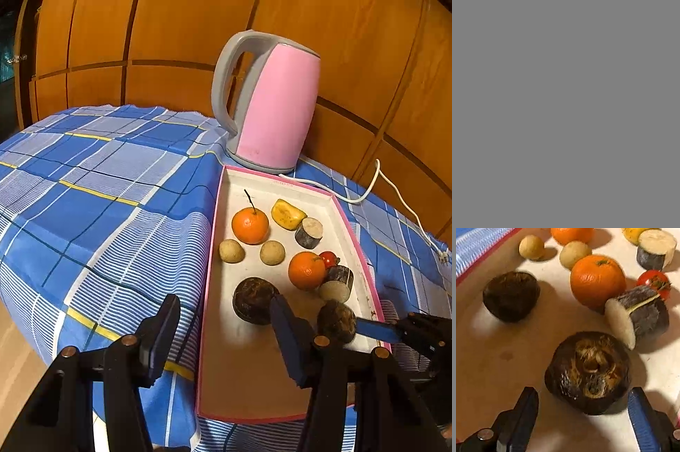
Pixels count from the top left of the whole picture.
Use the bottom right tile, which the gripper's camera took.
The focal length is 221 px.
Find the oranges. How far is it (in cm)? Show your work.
Location: (596, 281)
Endpoints: (576, 299), (616, 261)
Size in the image = √((616 − 576)² + (299 − 261)²) = 55 px
True size ≈ 3.8 cm
Distance = focal length × true size / size in the image = 221 × 3.8 / 55 = 15.3 cm
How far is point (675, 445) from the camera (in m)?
0.069
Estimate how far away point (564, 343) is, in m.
0.121
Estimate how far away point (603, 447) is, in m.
0.117
